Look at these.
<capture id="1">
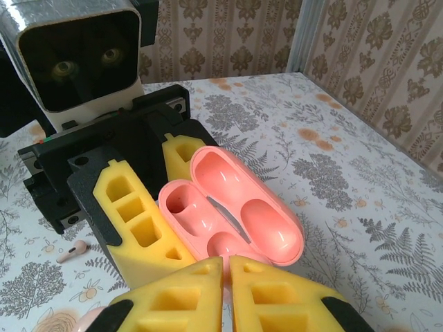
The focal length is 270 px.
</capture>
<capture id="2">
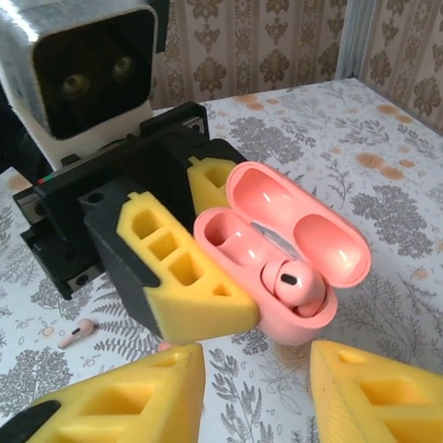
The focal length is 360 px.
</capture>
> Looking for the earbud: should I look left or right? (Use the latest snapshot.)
right
